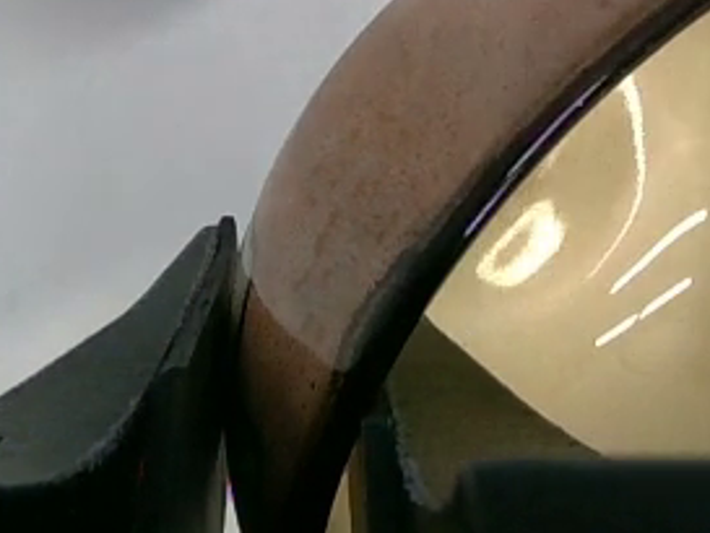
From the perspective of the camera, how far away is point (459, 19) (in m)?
0.102

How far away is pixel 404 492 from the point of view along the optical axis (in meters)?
0.042

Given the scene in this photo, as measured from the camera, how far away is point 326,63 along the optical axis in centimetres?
33.1

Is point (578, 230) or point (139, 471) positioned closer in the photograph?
point (139, 471)

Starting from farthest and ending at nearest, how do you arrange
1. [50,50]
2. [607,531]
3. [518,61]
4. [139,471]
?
[50,50] > [518,61] > [139,471] > [607,531]

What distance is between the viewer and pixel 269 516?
4.10 inches

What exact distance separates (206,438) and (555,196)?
3.67 inches

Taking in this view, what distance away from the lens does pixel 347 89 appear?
0.360ft

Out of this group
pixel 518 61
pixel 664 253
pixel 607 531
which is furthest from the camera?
pixel 664 253

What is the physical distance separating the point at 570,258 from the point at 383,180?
0.091 metres

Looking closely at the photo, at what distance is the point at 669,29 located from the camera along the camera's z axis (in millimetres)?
89

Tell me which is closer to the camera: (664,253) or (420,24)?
(420,24)

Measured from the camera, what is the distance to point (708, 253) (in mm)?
180

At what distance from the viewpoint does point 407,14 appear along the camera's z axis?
110mm

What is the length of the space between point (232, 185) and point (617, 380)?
0.167m

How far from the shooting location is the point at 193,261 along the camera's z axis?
12.9 cm

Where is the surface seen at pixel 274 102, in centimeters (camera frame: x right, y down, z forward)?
(-2.6, -5.3, 32.3)

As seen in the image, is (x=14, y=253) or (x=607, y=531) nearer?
(x=607, y=531)

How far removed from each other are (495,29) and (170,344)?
0.044m

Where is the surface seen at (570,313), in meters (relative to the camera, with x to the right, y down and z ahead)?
(0.038, 0.008, 0.184)

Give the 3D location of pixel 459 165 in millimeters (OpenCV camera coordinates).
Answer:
(9, -9, 90)

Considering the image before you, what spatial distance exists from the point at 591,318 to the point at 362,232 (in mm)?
98
